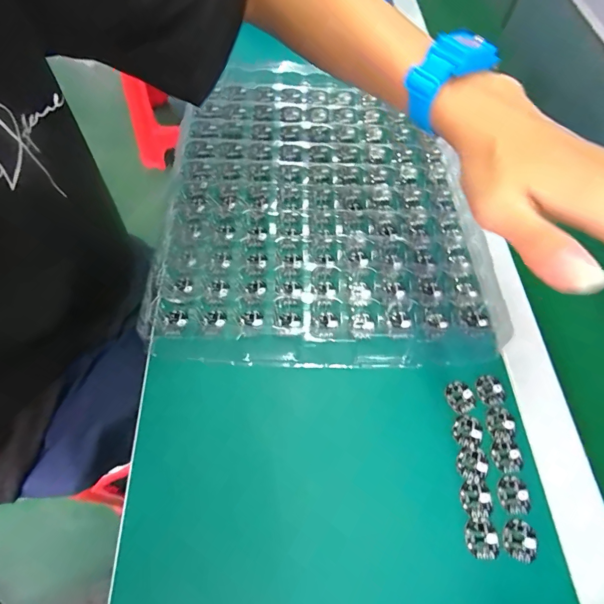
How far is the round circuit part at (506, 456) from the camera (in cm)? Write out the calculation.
Edges: (490, 457), (522, 457)
Physical span ≈ 2.3 cm
Apparent span = 522 - 490 = 32 px
Focal length ≈ 370 px
Distance from the camera = focal length × physical span / apparent span = 370 × 2.3 / 32 = 26.6 cm
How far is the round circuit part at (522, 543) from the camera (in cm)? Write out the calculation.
Edges: (520, 518), (520, 561)
Physical span ≈ 2.9 cm
Apparent span = 561 - 518 = 43 px
Distance from the camera = focal length × physical span / apparent span = 370 × 2.9 / 43 = 25.0 cm
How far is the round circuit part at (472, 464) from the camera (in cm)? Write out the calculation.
Edges: (466, 447), (466, 480)
Physical span ≈ 2.5 cm
Apparent span = 480 - 447 = 33 px
Distance from the camera = focal length × physical span / apparent span = 370 × 2.5 / 33 = 28.0 cm
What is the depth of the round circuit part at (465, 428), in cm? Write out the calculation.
Edges: (467, 414), (467, 446)
Physical span ≈ 2.4 cm
Apparent span = 446 - 414 = 32 px
Distance from the camera = focal length × physical span / apparent span = 370 × 2.4 / 32 = 27.8 cm
